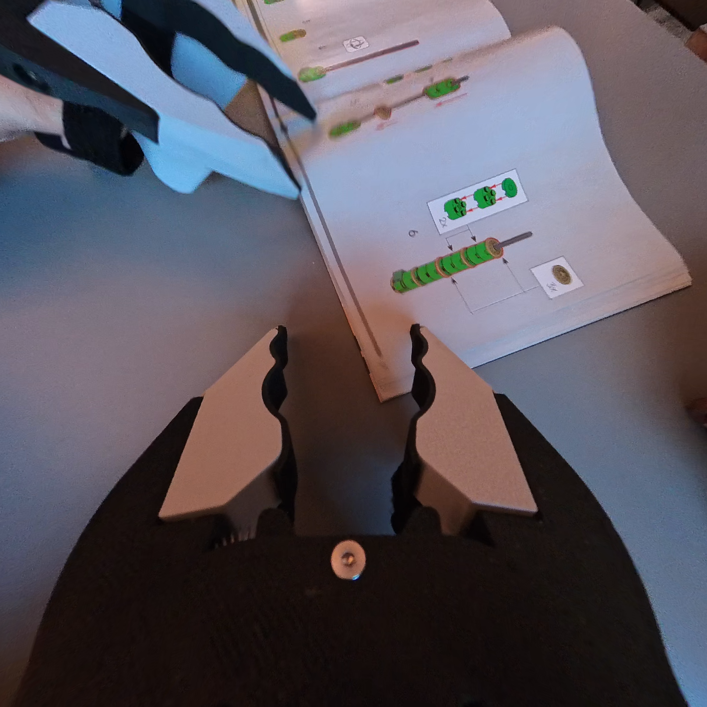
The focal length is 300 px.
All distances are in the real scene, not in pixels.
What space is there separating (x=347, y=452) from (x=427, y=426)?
7.0 cm

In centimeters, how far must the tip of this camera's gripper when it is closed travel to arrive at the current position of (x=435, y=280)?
5.5

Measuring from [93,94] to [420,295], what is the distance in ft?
0.503

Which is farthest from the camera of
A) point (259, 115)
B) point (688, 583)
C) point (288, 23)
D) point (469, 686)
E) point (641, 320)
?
point (288, 23)

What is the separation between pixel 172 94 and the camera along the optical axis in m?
0.120

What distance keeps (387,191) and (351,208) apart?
0.024 metres

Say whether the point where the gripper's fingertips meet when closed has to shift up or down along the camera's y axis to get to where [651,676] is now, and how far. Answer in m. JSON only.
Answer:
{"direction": "down", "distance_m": 0.058}

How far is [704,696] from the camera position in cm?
11.1

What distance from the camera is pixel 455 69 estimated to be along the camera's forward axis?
0.595ft

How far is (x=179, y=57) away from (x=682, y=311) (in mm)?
291

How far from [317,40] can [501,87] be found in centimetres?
14.1

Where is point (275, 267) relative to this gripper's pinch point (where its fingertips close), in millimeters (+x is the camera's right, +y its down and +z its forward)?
(-43, -36, 17)

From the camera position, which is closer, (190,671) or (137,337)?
(190,671)

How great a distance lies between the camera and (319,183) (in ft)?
0.597

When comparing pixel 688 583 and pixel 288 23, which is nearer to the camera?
pixel 688 583

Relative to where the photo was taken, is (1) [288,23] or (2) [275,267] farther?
(1) [288,23]

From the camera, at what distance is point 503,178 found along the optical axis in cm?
17.6

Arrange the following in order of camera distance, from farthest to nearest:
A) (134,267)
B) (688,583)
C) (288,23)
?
(288,23) > (134,267) > (688,583)

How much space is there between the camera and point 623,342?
0.149 m

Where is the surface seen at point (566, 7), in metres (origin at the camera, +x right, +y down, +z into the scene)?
(0.156, -0.254, 0.218)

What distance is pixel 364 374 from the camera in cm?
15.1

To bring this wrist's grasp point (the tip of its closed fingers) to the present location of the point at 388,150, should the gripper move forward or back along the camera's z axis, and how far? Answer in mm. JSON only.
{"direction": "forward", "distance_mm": 26}

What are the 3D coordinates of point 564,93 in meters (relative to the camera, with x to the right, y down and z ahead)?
(0.128, -0.158, 0.180)

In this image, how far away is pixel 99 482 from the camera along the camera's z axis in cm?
14.2

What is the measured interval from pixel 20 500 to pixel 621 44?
450mm

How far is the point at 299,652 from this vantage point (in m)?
0.041

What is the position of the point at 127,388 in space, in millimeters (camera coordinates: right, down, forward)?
(-117, 18, 154)
